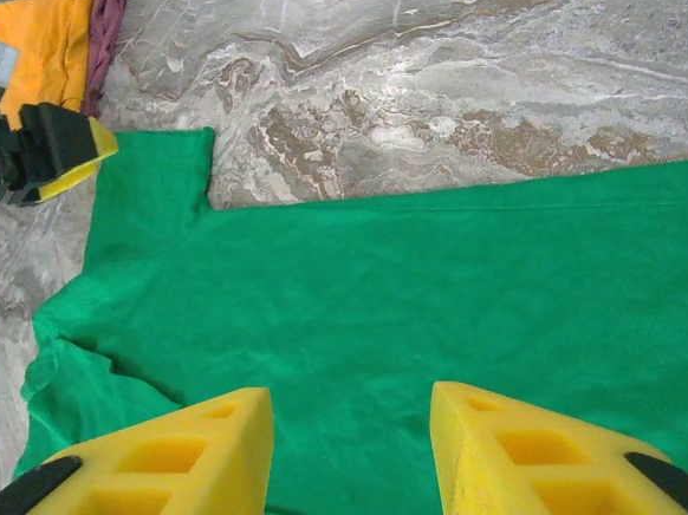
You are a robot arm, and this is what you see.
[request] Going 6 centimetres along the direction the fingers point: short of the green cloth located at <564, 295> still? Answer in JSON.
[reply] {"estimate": true}
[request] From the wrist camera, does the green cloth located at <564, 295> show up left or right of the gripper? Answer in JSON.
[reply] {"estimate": "right"}
